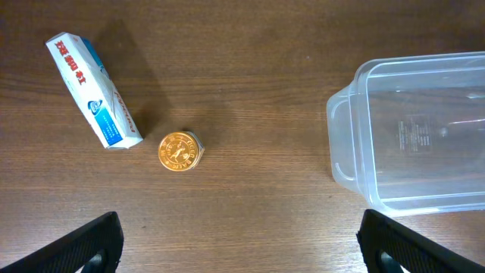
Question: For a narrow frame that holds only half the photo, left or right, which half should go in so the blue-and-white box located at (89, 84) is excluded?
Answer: right

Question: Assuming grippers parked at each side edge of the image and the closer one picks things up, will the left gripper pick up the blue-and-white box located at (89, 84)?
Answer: yes

